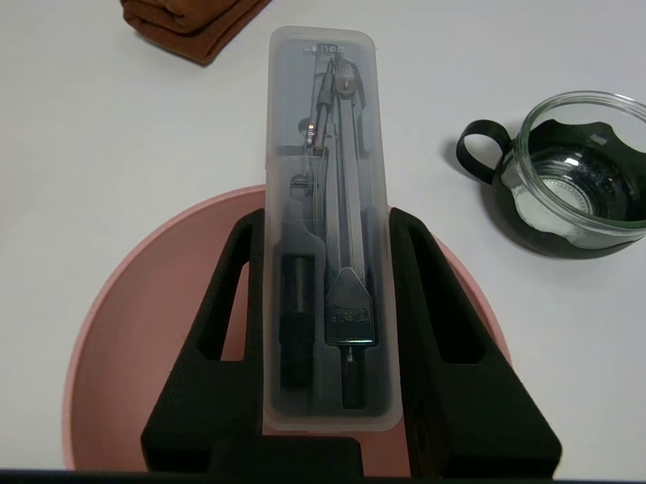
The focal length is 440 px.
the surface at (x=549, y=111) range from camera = 23.8 centimetres
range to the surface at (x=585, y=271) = 25.4 centimetres
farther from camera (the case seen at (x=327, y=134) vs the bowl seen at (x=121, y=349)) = the bowl
